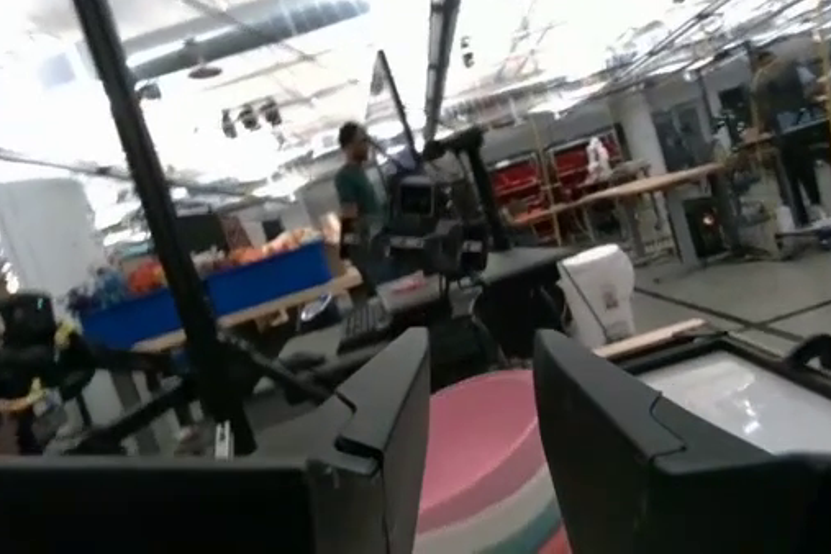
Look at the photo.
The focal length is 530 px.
Distance the end effector must still advance to draw even with the pink bowl at (x=472, y=425)?
(1) 13.4 cm (2) 7.3 cm (3) 4.0 cm (4) 24.4 cm
4
Determine the vertical component, in the gripper camera image, of the pink bowl at (x=472, y=425)'s offset from the gripper's pointing line.
(1) 20.6 cm down (2) 20.6 cm up
1
